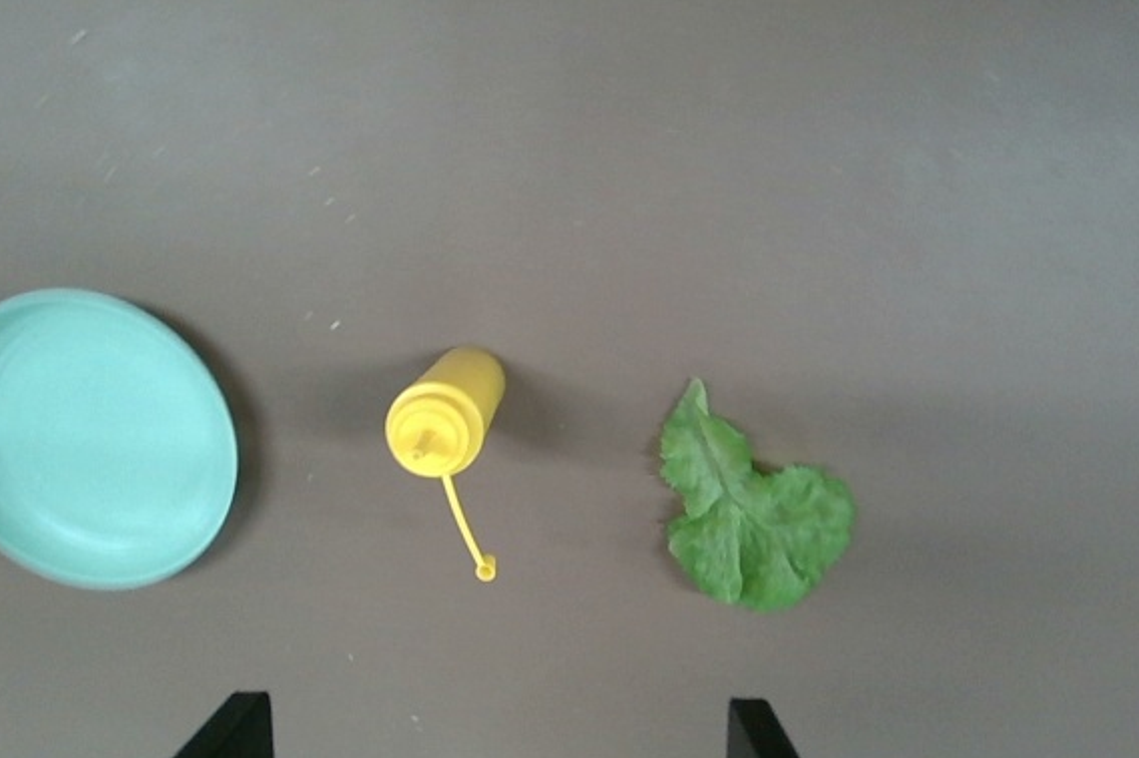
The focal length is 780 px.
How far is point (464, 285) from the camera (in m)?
0.49
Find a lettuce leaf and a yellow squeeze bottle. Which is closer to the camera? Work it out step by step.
Lettuce leaf: pixel (756, 538), depth: about 52.6 cm
Yellow squeeze bottle: pixel (440, 418), depth: about 36.4 cm
Compare the depths: 36.4 < 52.6
Closer to the camera: yellow squeeze bottle
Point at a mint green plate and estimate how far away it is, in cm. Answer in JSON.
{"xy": [83, 428], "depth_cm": 52.0}
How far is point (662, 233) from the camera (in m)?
0.48
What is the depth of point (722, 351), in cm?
50.2
